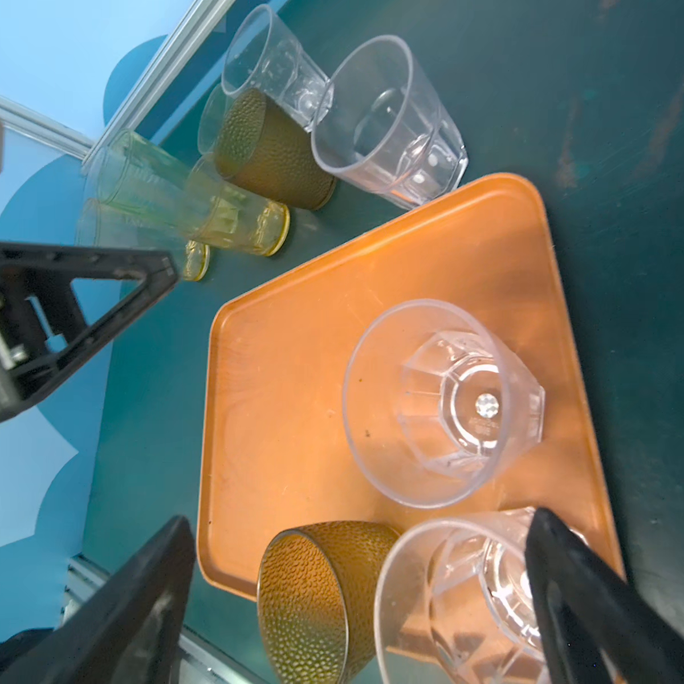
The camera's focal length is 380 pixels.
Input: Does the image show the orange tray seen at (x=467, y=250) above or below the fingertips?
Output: above
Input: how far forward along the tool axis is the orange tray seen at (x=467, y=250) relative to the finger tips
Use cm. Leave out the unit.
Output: 19.6
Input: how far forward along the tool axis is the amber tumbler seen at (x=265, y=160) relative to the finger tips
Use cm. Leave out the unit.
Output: 27.5
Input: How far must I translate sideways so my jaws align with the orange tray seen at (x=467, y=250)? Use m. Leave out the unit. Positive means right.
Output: 0.084
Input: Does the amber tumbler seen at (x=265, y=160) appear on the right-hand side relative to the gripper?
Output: no
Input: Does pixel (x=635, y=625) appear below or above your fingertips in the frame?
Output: below
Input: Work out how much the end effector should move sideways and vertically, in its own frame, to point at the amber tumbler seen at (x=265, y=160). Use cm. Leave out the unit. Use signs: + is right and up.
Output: (-6.7, 5.0)
